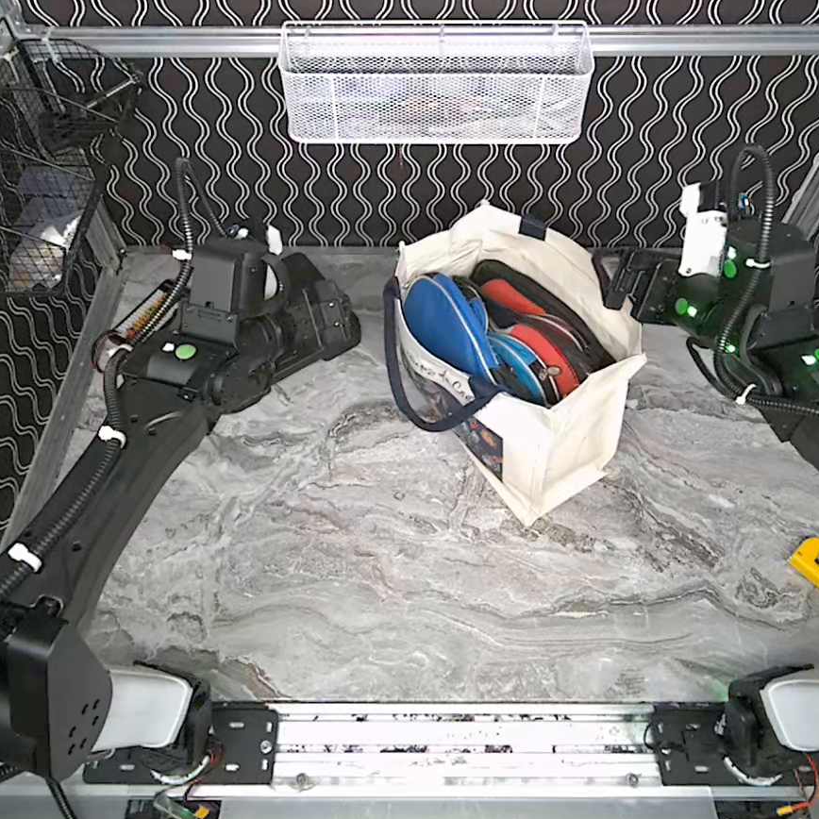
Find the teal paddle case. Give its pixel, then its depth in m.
(519, 375), 0.848 m
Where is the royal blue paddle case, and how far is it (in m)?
(442, 309), 0.859 m
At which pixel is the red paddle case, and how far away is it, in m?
(562, 339), 0.883 m
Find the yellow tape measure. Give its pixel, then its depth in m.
(814, 563), 0.853 m
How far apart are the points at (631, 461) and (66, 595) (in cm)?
75.7
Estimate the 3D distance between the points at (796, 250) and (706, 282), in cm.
12.1
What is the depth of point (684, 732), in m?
0.77
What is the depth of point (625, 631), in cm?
84.2
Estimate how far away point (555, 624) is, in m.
0.84
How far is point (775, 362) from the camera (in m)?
0.54
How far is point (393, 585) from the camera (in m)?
0.87
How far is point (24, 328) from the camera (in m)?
1.02
